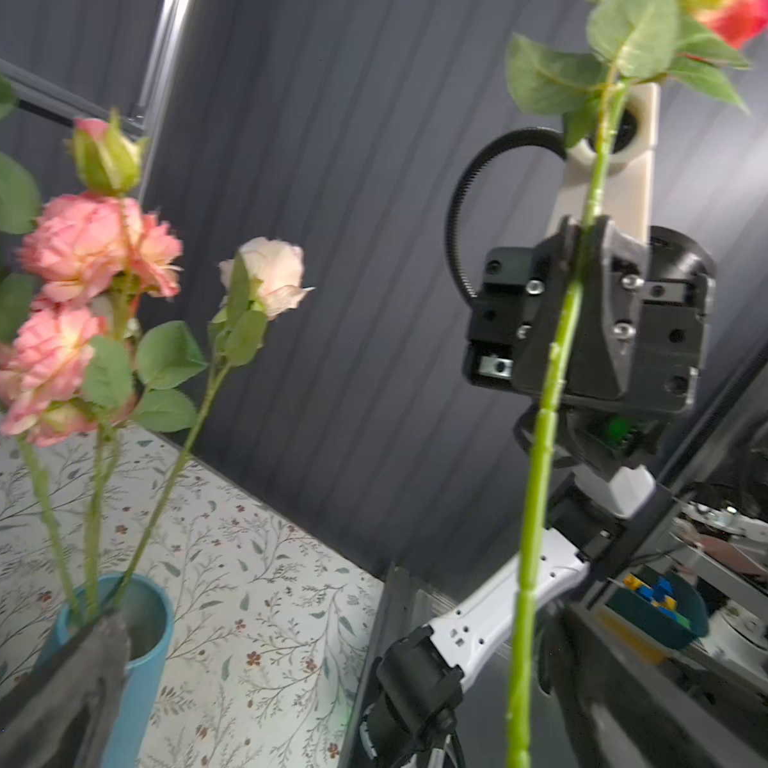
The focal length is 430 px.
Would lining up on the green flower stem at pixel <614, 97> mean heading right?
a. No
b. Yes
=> b
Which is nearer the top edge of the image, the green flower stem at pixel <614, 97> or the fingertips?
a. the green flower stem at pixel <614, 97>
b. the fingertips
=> a
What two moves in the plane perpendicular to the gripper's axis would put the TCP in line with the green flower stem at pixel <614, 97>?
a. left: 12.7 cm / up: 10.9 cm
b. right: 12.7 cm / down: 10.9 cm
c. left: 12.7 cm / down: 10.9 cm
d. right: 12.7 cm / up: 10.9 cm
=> d
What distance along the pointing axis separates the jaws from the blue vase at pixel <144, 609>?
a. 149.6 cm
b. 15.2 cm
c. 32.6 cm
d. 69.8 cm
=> b
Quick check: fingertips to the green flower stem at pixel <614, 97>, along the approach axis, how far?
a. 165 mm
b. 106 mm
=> a
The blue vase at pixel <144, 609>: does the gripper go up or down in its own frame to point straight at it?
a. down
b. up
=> a
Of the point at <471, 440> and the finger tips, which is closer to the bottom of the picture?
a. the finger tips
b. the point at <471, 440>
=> a
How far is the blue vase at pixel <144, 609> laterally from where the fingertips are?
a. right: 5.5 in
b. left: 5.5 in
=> b
